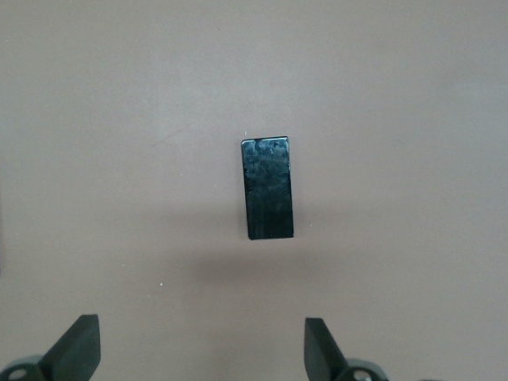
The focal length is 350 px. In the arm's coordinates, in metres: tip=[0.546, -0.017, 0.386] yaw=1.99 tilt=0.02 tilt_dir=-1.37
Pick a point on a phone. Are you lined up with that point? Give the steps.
Phone: at (265, 156)
Going straight down, the gripper lands at: (224, 209)
Error right in the picture: about 0.063 m
Error up in the picture: about 0.082 m
Picture right, in the arm's axes = (cos(yaw), sin(yaw)) = (cos(1.99), sin(1.99)) = (-0.407, 0.913)
Picture up, in the arm's axes = (-sin(yaw), cos(yaw)) = (-0.913, -0.407)
Move = error right * picture right + error up * picture up = 0.063 * (-0.407, 0.913) + 0.082 * (-0.913, -0.407) = (-0.101, 0.024) m
Goal = tip + move = (0.546, -0.017) + (-0.101, 0.024) = (0.445, 0.007) m
Length of the move = sqrt((-0.101)^2 + 0.024^2) = 0.104 m
Lined up (within 0.02 m)? 0.104 >= 0.02, so no
